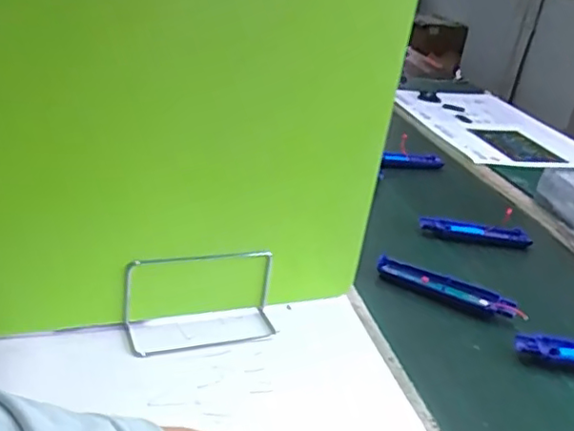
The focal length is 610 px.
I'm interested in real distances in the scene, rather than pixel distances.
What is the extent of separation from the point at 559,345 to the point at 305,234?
1.034 ft

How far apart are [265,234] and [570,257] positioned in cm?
54.8

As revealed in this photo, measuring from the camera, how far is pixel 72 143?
1.562 feet

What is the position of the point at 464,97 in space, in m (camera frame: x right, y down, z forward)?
(0.524, -0.347, 1.803)

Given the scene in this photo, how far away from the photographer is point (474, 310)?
29.14 inches

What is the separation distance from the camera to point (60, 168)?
1.697 ft

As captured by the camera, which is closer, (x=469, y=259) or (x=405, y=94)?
(x=469, y=259)

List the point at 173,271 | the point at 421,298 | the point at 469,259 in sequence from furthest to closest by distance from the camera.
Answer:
the point at 469,259 > the point at 421,298 > the point at 173,271

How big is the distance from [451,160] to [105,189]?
0.89 meters

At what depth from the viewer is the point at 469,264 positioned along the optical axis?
92.7 cm

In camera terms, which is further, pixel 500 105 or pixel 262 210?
pixel 500 105

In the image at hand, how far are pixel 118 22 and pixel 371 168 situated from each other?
33.6 cm

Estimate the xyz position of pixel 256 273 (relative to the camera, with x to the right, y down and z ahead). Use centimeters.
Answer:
(-3.3, 6.2, 65.8)

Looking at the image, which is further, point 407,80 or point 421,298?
point 407,80

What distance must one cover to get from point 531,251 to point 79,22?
804 millimetres

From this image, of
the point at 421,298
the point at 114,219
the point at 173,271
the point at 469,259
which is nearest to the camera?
the point at 114,219

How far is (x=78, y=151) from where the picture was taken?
482mm

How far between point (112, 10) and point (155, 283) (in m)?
0.43

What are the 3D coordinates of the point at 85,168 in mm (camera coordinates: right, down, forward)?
(-165, -39, 502)

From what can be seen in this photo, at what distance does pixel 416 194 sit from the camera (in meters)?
1.21

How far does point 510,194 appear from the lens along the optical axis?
3.798ft

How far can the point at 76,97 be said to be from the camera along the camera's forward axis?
41.3 cm

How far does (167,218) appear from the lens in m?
0.57
